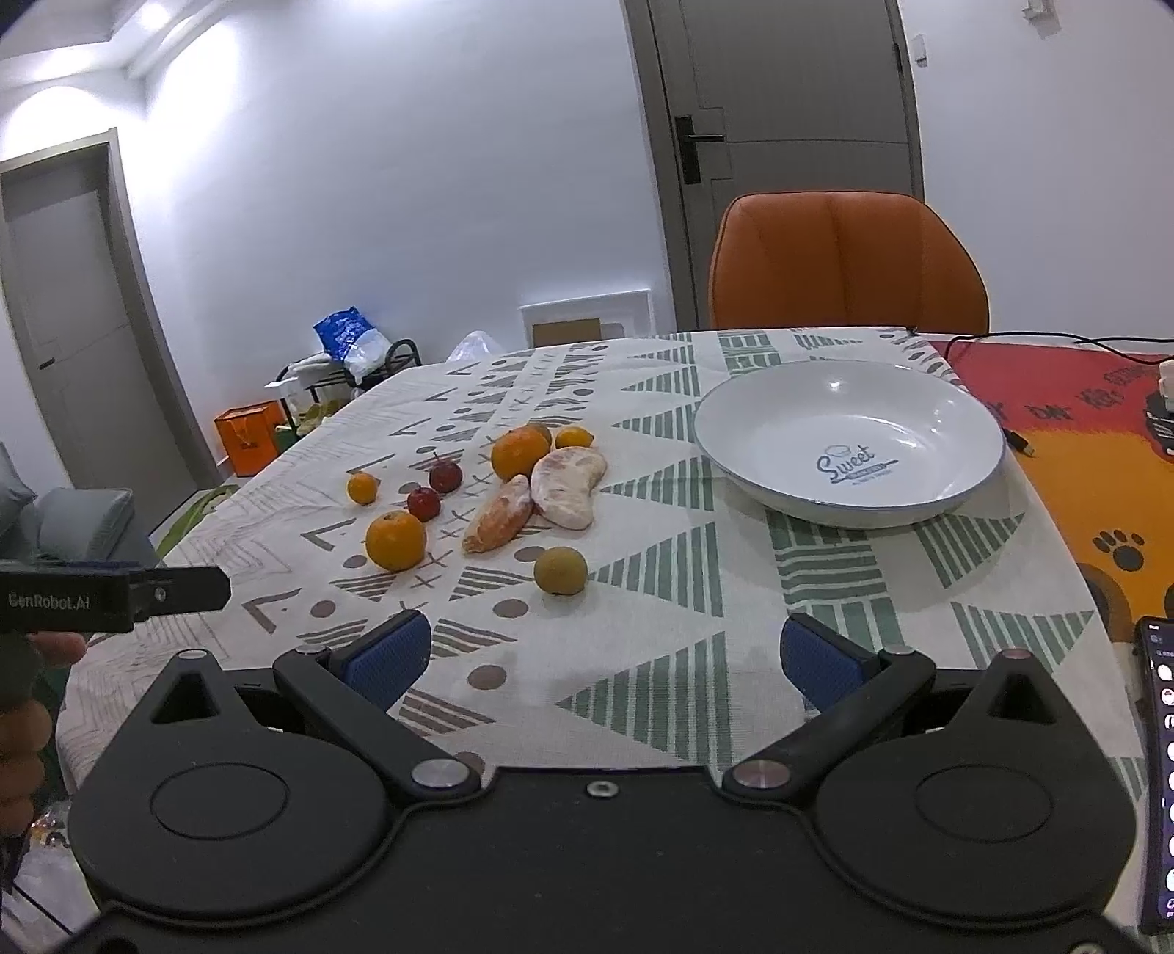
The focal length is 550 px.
the small brownish round fruit span across ... 3 centimetres
closer to viewer the empty white plate vs the small brownish round fruit ... the small brownish round fruit
the orange chair distance from lens ... 80 centimetres
the small tangerine observed depth ... 41 centimetres
